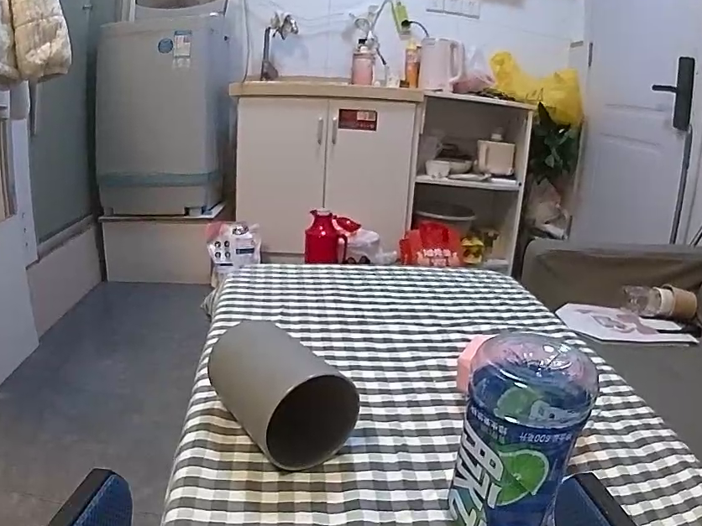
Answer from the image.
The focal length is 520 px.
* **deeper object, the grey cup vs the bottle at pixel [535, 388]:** the grey cup
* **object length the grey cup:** 11.4 cm
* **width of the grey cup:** 6.4 cm
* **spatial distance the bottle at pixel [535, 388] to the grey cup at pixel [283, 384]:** 14.6 cm
